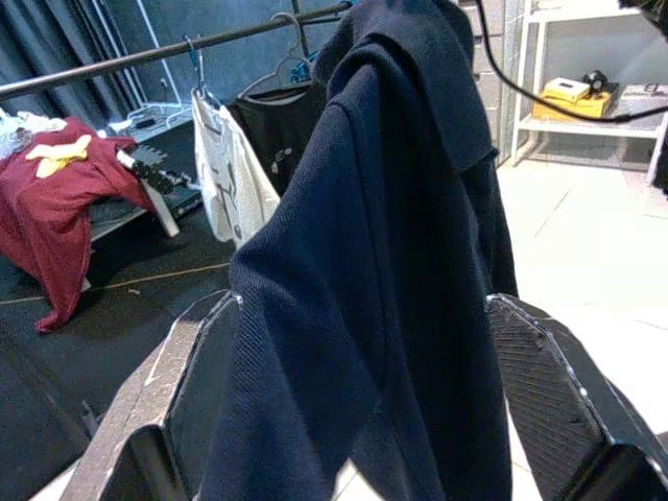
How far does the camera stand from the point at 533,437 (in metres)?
0.085

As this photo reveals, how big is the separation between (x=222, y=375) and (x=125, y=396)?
0.073 ft

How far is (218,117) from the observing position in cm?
87.0

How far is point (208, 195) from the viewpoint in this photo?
0.946 metres

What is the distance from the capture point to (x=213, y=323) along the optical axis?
88 mm

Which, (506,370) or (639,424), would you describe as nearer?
(639,424)

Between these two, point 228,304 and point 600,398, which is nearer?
point 600,398

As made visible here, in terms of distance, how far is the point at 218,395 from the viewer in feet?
0.287

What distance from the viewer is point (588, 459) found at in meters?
0.068

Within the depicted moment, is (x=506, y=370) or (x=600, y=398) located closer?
(x=600, y=398)

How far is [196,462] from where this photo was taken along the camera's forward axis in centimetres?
7.5

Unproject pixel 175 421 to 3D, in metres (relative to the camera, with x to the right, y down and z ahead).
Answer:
(-0.026, 0.028, 0.069)

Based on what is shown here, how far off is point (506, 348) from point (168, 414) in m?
0.075

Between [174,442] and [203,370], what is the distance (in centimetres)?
1.5

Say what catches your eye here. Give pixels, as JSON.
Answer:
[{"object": "sleeve", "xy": [344, 314]}]

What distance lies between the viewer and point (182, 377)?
7.4cm

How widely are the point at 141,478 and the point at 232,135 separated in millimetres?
870

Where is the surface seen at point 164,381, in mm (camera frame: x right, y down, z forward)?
(-30, 23, 73)
